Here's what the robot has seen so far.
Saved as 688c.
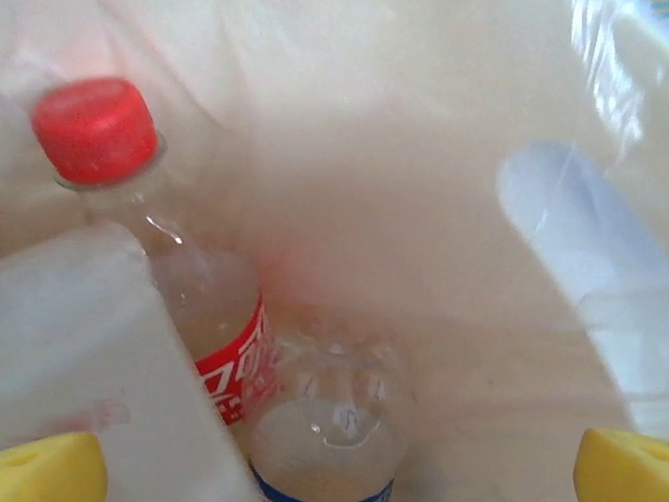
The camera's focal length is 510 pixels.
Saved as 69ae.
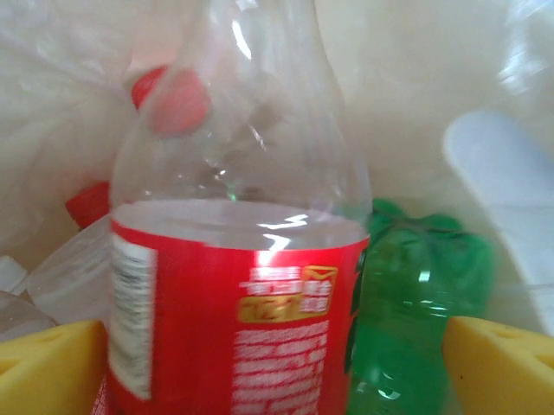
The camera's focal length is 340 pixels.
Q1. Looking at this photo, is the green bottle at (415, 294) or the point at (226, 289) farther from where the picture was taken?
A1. The green bottle at (415, 294) is further away.

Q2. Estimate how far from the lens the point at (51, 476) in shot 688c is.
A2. Approximately 76 mm.

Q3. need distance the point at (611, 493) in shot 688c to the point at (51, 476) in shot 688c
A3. 88 mm

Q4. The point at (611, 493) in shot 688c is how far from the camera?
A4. The camera is 81 mm from the point at (611, 493) in shot 688c.

